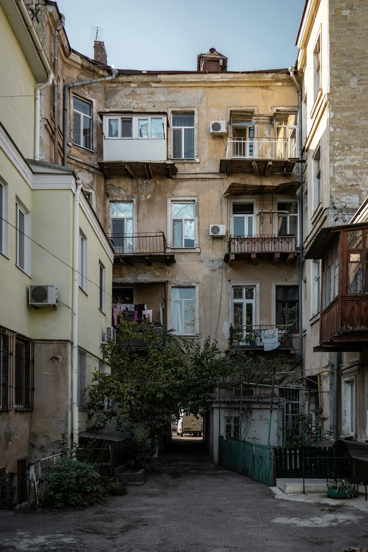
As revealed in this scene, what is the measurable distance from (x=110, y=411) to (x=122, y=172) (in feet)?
42.3

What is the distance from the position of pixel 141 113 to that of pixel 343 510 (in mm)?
19625

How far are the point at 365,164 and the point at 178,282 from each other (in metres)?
9.71

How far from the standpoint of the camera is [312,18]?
940 inches

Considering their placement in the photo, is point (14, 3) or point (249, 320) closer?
point (14, 3)

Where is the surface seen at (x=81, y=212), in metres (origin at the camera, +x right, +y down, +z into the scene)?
(-2.55, -1.59, 16.17)

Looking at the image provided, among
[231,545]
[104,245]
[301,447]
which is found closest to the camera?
[231,545]

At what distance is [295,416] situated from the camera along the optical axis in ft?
84.9

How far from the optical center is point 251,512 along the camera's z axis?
36.4ft

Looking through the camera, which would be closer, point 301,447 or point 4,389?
point 4,389

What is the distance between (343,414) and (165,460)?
7.57 meters

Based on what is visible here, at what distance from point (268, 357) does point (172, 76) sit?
12712mm

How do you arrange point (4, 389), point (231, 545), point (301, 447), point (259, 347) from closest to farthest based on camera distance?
point (231, 545)
point (4, 389)
point (301, 447)
point (259, 347)

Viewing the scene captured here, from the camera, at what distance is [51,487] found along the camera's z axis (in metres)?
11.5

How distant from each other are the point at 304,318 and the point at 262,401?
4433mm

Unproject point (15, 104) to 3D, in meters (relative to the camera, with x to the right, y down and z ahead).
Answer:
(-3.95, -4.02, 15.36)

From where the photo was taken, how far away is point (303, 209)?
2693cm

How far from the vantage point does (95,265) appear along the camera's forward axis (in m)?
19.2

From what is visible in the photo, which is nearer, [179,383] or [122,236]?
[179,383]

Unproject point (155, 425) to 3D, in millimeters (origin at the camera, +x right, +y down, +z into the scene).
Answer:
(-790, 4088, 17770)

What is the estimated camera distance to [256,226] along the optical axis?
90.9ft

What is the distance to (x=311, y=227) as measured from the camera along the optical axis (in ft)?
79.4

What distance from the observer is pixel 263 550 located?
7873 mm
